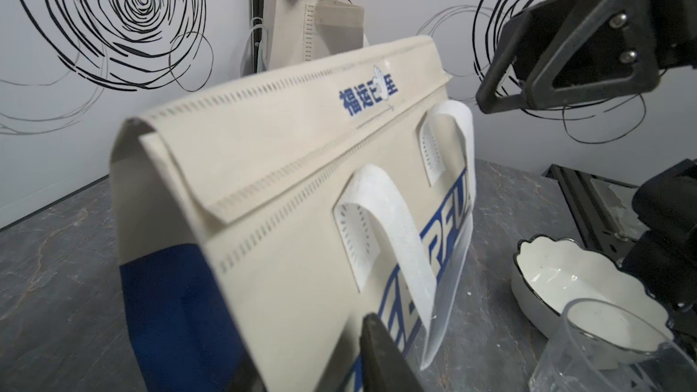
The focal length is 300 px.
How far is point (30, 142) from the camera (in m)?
0.422
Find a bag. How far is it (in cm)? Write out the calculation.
Position in the image: (311, 24)
Endpoints: (262, 24), (362, 26)
Apparent span = sqrt((362 - 262)^2 + (26 - 24)^2) = 100 px
True span ≈ 10.5 cm
Depth = focal length * true span / apparent span = 300 * 10.5 / 100 = 31.5 cm
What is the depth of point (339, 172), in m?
0.097
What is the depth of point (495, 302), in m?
0.353
